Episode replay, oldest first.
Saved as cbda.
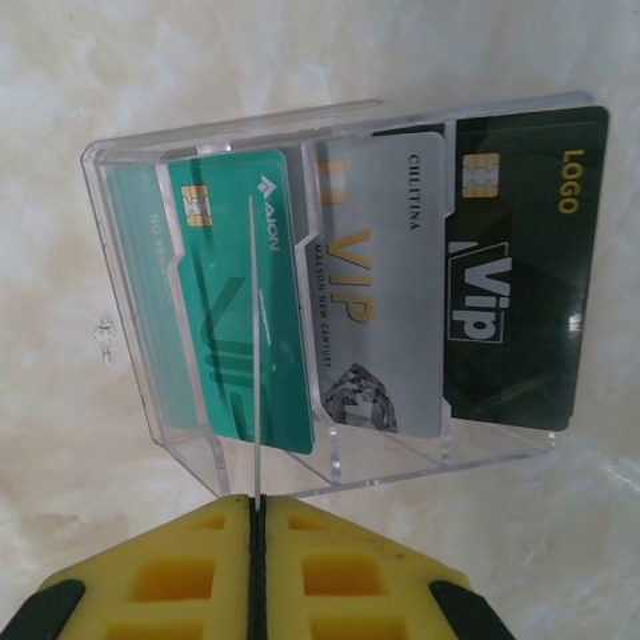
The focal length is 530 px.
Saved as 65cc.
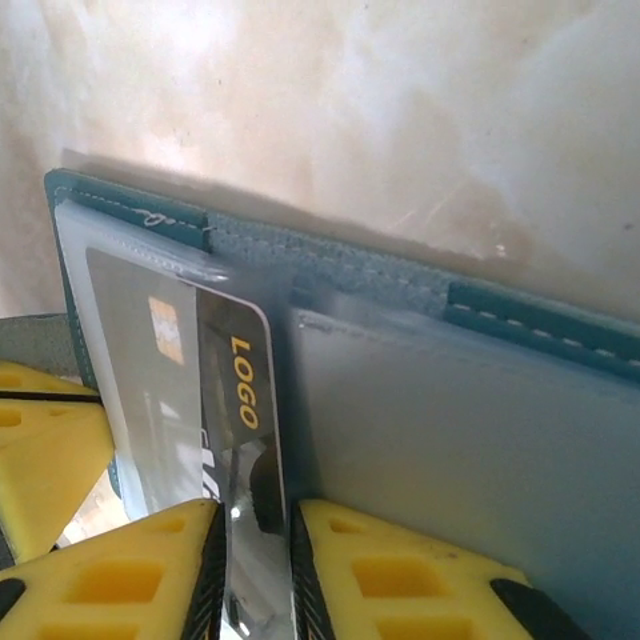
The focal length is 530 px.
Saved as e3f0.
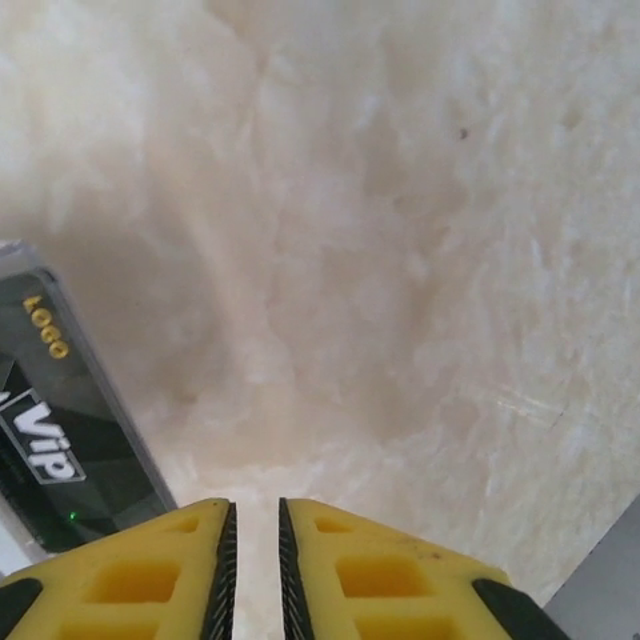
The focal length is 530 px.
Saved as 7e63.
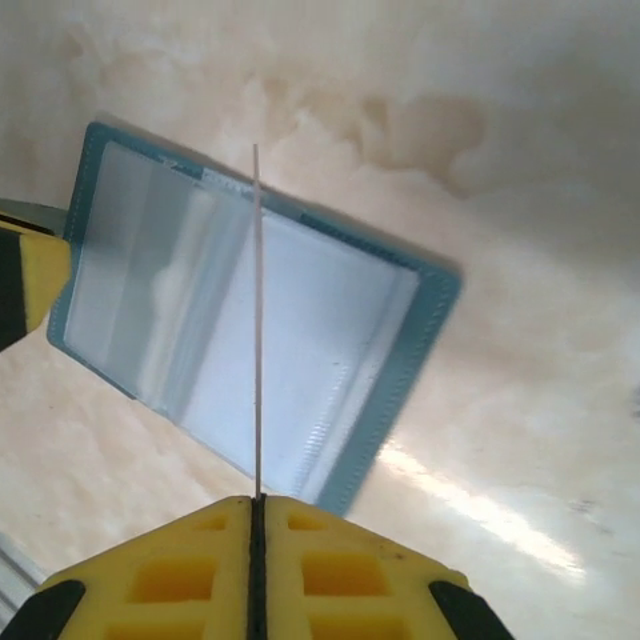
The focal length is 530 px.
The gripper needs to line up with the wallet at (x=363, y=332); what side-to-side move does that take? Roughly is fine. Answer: 35 mm to the right
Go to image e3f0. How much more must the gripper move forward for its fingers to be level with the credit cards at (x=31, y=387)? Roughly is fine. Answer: 37 mm
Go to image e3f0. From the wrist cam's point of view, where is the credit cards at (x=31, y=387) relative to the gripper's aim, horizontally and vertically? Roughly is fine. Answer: 54 mm to the left; 5 mm up
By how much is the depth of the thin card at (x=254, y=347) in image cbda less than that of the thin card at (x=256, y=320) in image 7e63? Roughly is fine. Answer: 45 mm
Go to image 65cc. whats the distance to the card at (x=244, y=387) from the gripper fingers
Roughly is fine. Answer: 27 mm
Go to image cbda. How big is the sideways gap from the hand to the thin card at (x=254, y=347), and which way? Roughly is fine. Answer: 1 mm to the left
